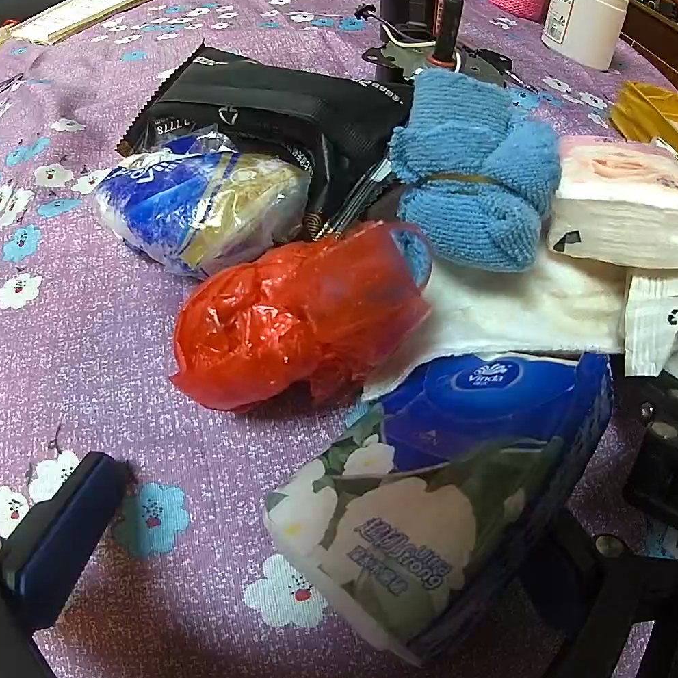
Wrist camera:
### When adding a border on one side to centre the white cloth seen at (564,306), which side is left without a border, right or left? Return JSON.
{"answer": "left"}

### Assuming x increases rightward, does the blue floral tissue pack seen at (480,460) have a larger x-coordinate than the image's centre pixel? Return JSON.
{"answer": "yes"}

